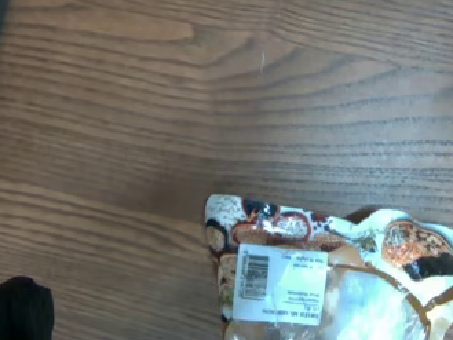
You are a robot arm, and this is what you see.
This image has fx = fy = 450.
Question: For someone behind the camera facing the same way, is the packet at 338,288 on their right-hand side?
A) no B) yes
Answer: B

Question: Someone sharing the camera's viewpoint is told to glance toward the packet at 338,288. With 12 o'clock straight ahead, should they glance nearer 9 o'clock or 3 o'clock?
A) 9 o'clock B) 3 o'clock
Answer: B

